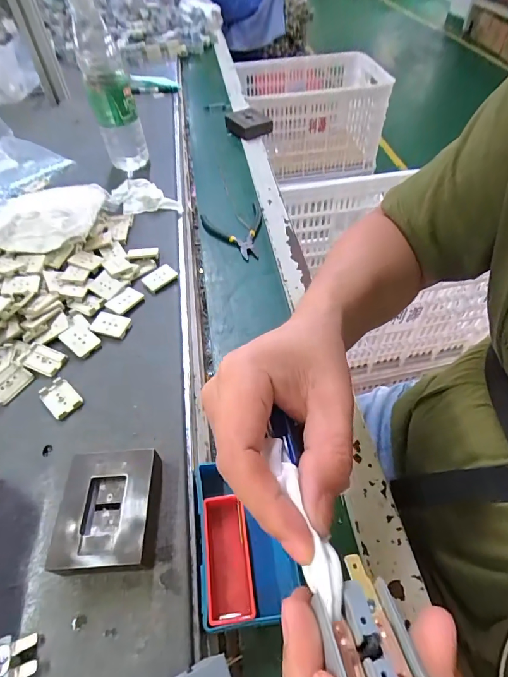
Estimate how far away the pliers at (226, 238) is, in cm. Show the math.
Edge pixels: (200, 220), (262, 220)
True span across the line of sight: about 9.0 cm
Span in pixels = 262 - 200 = 62 px
Focal length: about 380 px
Depth = focal length * true span / span in pixels = 380 * 9.0 / 62 = 55.2 cm
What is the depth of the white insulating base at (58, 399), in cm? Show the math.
Edge pixels: (52, 382), (74, 411)
True span across the line of sight: about 3.5 cm
Span in pixels = sqrt((74 - 52)^2 + (411 - 382)^2) = 36 px
Depth = focal length * true span / span in pixels = 380 * 3.5 / 36 = 36.9 cm
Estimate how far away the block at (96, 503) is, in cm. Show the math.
Edge pixels: (103, 452), (103, 569)
True span across the line of sight: about 8.8 cm
Span in pixels = 569 - 452 = 117 px
Depth = focal length * true span / span in pixels = 380 * 8.8 / 117 = 28.6 cm
